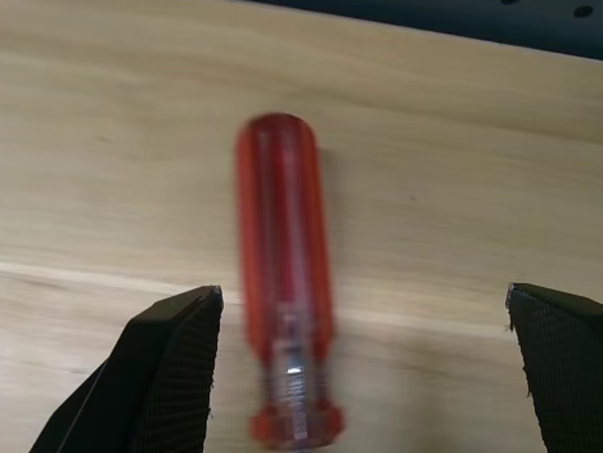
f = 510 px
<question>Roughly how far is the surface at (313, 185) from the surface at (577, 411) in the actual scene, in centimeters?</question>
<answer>8.9 centimeters.</answer>
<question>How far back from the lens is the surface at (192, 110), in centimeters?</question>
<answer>16.4 centimeters.</answer>
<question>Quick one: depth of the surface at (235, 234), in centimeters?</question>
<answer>15.0 centimeters.</answer>
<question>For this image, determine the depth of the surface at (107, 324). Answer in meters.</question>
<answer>0.141 meters.</answer>
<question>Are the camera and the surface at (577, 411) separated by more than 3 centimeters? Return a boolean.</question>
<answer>True</answer>
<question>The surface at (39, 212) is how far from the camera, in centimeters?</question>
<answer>15.1 centimeters.</answer>
